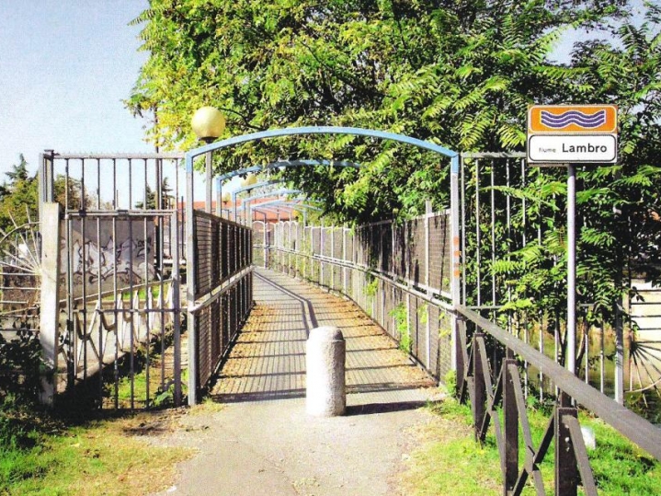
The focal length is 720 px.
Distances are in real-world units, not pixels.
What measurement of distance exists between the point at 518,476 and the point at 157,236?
18.9 ft

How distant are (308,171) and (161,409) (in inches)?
322

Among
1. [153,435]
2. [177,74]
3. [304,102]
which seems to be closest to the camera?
[153,435]

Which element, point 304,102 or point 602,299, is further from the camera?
point 304,102

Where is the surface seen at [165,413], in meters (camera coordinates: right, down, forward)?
(-1.73, 1.74, 7.61)

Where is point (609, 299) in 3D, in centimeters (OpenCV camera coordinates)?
(292, 54, 757)

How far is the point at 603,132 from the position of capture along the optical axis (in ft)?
16.7

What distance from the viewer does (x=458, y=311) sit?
24.3 ft

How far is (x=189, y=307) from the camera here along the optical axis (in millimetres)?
7847

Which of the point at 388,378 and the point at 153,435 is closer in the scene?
the point at 153,435

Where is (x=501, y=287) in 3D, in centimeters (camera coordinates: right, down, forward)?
(194, 45, 820)

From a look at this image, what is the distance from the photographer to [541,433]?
6.77 metres

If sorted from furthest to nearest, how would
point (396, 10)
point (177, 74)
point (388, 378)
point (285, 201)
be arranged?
point (285, 201), point (177, 74), point (396, 10), point (388, 378)

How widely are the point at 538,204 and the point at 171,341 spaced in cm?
795

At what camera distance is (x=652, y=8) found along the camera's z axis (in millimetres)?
8614

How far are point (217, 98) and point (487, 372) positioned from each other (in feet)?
35.9

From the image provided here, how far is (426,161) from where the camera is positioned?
9.69m

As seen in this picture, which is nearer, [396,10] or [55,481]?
[55,481]

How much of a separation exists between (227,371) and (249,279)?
8.23 meters

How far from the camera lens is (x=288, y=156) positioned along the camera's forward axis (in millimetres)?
14835

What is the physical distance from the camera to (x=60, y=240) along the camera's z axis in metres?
7.63

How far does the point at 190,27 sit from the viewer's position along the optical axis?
15.2 metres

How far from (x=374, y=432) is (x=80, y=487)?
2699 millimetres
